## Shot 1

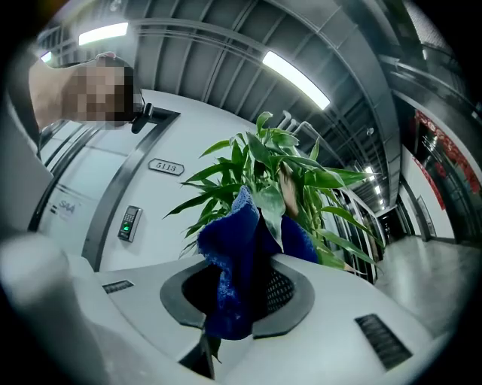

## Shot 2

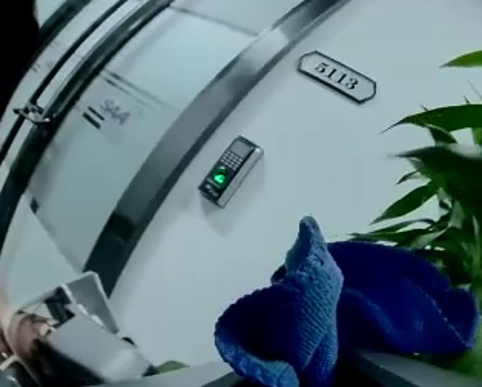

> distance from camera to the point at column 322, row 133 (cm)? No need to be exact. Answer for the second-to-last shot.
193 cm.
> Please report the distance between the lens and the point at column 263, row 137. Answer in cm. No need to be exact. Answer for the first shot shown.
38 cm.
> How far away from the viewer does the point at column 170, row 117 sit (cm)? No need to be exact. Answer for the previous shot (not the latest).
99 cm.
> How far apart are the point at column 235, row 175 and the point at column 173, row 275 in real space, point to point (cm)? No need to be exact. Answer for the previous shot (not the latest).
39 cm.
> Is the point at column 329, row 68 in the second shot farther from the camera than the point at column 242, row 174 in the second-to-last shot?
Yes.
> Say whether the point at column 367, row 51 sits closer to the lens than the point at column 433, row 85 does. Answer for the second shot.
No.
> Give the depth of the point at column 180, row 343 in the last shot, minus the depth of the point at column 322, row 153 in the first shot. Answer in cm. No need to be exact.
-164 cm.
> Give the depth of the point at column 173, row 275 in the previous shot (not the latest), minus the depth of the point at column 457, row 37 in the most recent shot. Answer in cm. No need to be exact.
-57 cm.
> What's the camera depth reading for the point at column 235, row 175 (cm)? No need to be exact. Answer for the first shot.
42 cm.
